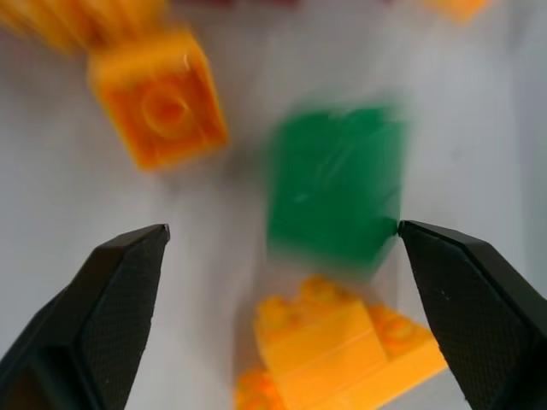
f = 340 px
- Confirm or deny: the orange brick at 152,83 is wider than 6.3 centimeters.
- no
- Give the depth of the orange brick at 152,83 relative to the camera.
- 9.6 centimeters
